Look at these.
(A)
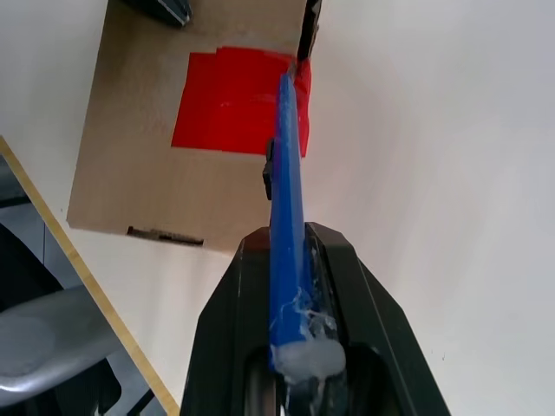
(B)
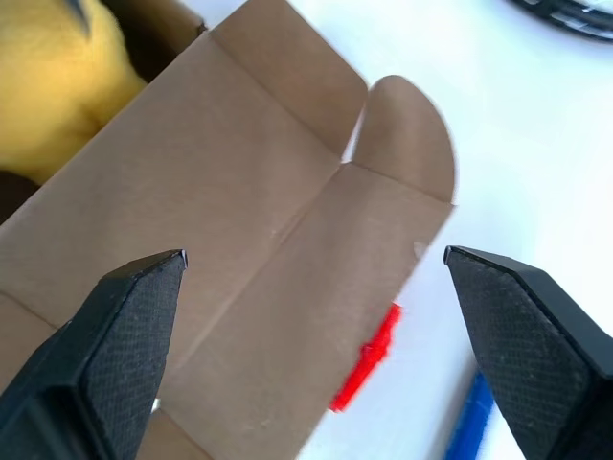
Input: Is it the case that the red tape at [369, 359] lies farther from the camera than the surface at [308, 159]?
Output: nope
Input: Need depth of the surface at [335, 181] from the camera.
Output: 220 mm
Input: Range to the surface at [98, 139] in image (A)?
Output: 155 mm
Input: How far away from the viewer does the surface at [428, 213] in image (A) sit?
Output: 211 mm
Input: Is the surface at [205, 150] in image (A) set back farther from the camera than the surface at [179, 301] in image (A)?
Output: nope
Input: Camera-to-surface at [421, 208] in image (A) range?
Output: 211 mm
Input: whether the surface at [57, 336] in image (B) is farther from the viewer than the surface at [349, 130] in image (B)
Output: nope
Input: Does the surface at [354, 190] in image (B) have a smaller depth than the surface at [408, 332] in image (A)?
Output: nope
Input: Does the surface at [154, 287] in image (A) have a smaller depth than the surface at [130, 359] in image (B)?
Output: nope
